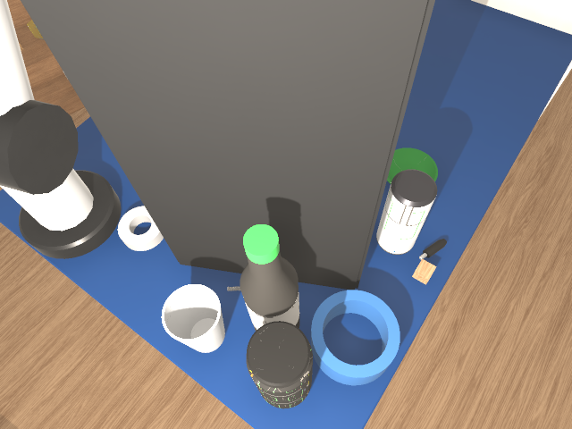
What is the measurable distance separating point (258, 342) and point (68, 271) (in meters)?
0.349

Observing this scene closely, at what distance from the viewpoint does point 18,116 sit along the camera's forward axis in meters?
0.454

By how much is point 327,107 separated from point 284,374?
24.2 cm

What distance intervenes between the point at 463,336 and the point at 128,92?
46.72 inches

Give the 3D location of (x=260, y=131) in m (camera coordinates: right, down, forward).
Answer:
(-0.020, -0.064, 0.343)

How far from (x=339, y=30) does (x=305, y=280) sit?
0.385 m

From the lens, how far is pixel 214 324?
47.9 cm

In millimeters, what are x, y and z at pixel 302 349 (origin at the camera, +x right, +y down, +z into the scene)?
(15, 126, 412)

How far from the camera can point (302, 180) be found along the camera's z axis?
389 mm

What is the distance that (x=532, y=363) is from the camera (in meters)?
1.199

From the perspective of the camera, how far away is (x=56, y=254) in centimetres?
61.3

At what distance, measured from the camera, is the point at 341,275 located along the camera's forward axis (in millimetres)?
553

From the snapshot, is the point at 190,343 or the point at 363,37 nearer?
the point at 363,37

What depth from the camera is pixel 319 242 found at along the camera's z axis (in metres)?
0.486

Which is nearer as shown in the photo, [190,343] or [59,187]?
[190,343]

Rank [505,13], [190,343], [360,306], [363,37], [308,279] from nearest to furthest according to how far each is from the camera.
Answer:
1. [363,37]
2. [190,343]
3. [360,306]
4. [308,279]
5. [505,13]

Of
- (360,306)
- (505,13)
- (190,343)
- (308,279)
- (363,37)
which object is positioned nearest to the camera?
(363,37)

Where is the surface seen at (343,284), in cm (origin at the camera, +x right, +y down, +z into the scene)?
(7.6, 9.2, 57.7)

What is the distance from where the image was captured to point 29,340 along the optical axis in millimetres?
1289

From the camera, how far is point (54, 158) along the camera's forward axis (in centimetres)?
51.1

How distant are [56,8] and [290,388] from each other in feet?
1.165

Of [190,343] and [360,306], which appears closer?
[190,343]

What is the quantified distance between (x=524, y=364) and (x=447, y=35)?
2.948ft
